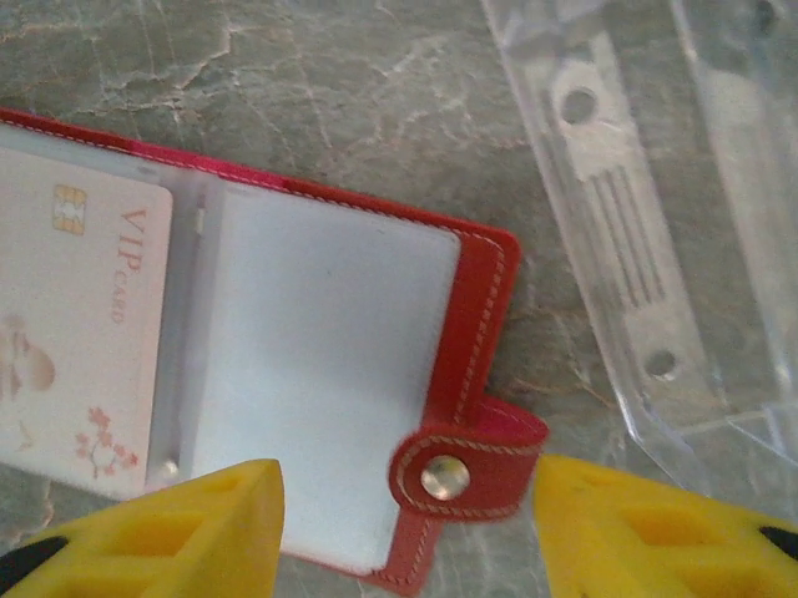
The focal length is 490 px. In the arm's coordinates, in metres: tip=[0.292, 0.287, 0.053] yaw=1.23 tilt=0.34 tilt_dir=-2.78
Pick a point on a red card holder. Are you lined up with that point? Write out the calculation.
Red card holder: pixel (461, 467)
Spot straight below the gripper: (417, 448)
Offset right in the picture ≈ 0.010 m
Offset up in the picture ≈ -0.005 m
Picture right, in the arm's axes = (cos(yaw), sin(yaw)) = (cos(1.23), sin(1.23)) = (0.334, 0.942)
Picture up, in the arm's axes = (-sin(yaw), cos(yaw)) = (-0.942, 0.334)
Move = offset right × picture right + offset up × picture up = 0.010 × (0.334, 0.942) + (-0.005) × (-0.942, 0.334) = (0.008, 0.008) m
Goal = tip + move = (0.292, 0.287) + (0.008, 0.008) = (0.300, 0.295) m
Distance to move = √(0.008² + 0.008²) = 0.011 m
Lined up (within 0.02 m)? 0.011 < 0.02, so yes
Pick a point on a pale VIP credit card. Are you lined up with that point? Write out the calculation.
Pale VIP credit card: pixel (84, 233)
Spot straight below the gripper: (417, 448)
Offset right in the picture ≈ -0.089 m
Offset up in the picture ≈ 0.044 m
Picture right, in the arm's axes = (cos(yaw), sin(yaw)) = (cos(1.23), sin(1.23)) = (0.334, 0.942)
Picture up, in the arm's axes = (-sin(yaw), cos(yaw)) = (-0.942, 0.334)
Move = offset right × picture right + offset up × picture up = -0.089 × (0.334, 0.942) + 0.044 × (-0.942, 0.334) = (-0.071, -0.069) m
Goal = tip + move = (0.292, 0.287) + (-0.071, -0.069) = (0.221, 0.218) m
Distance to move = √((-0.071)² + (-0.069)²) = 0.099 m
Lined up (within 0.02 m)? 0.099 ≥ 0.02, so no
